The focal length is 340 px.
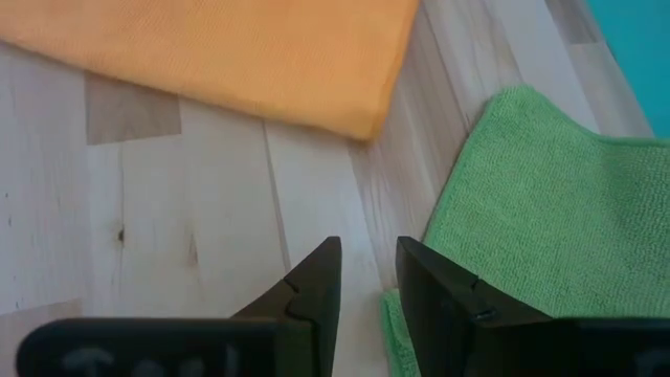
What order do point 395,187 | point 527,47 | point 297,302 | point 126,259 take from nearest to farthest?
point 297,302 < point 126,259 < point 395,187 < point 527,47

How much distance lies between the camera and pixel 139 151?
17.3cm

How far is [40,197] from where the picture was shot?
0.160 m

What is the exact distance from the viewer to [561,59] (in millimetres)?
232

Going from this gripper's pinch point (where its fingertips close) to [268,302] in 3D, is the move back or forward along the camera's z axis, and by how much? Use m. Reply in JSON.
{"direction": "back", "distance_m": 0.047}

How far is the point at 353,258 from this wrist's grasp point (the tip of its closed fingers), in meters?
0.065

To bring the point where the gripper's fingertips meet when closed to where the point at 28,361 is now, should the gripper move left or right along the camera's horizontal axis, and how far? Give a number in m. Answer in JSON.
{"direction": "left", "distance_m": 0.043}

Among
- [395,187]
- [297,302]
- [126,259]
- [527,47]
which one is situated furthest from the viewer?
[527,47]

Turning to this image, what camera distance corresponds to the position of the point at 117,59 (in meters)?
0.180

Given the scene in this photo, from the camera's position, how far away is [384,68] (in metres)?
0.205

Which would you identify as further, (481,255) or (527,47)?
(527,47)

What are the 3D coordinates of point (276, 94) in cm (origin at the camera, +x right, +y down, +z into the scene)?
(-3.2, -5.2, 18.7)

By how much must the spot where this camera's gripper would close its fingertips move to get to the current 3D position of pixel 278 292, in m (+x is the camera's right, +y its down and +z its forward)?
(-0.022, 0.002, -0.042)

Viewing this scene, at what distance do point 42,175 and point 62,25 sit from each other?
0.082 metres

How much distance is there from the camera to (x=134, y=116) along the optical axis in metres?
0.178

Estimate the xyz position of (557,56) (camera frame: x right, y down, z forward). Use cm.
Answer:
(15.5, -9.2, 23.2)

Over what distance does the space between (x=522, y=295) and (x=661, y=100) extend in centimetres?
17.3

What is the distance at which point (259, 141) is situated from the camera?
184 millimetres

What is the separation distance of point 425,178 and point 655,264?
137mm

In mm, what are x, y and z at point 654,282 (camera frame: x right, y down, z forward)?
(176, 51, 185)

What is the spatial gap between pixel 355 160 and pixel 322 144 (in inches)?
0.81

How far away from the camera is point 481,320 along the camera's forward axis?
0.058m

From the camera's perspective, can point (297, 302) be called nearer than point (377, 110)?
Yes

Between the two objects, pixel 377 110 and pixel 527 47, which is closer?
pixel 377 110

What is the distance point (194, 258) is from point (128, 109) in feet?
0.289

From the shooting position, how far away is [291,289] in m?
0.068

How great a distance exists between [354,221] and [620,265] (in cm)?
15.1
